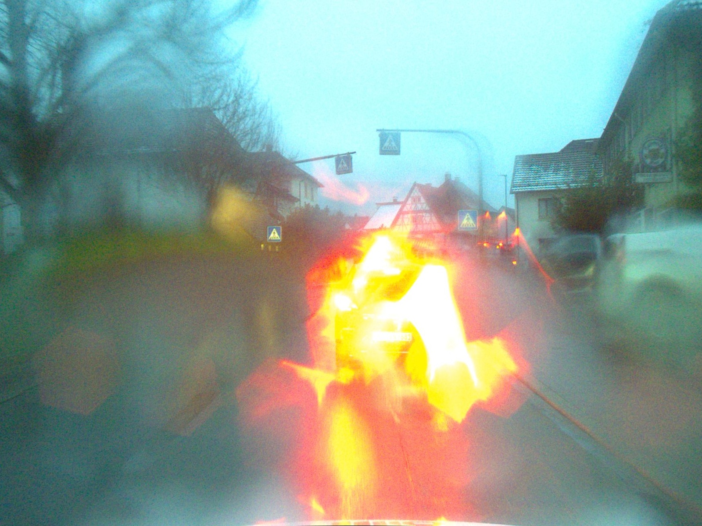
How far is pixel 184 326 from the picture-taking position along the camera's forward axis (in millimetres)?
15740

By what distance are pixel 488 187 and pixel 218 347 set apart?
17229 mm

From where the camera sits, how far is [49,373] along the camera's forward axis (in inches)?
373

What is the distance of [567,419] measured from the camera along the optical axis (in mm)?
6917

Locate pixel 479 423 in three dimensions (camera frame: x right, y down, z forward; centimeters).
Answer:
(122, 145, 673)

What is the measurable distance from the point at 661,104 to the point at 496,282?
32.4 feet

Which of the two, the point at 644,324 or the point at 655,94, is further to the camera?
the point at 655,94

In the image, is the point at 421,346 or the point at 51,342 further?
the point at 51,342

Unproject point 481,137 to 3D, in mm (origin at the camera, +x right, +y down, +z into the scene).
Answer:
(4937, -4549, 26829)

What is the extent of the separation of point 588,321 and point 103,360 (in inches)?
375

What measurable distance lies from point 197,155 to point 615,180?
1661 cm

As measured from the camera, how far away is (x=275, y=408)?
7.32 meters

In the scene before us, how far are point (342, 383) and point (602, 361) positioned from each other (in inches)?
152

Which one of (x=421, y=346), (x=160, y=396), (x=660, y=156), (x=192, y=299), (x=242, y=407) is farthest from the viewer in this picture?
(x=660, y=156)

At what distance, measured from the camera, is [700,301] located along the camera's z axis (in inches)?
437

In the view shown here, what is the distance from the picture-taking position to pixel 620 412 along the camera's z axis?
6961mm

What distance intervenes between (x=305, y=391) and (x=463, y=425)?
232cm

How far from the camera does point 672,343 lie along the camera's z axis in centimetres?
1113

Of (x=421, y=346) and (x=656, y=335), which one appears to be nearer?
(x=421, y=346)

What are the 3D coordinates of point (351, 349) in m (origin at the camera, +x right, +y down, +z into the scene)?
(0.01, 1.09, 9.38)

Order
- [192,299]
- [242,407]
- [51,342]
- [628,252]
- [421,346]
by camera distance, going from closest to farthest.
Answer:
[242,407], [421,346], [51,342], [628,252], [192,299]

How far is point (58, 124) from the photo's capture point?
1233 centimetres

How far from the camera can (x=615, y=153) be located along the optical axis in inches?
1108
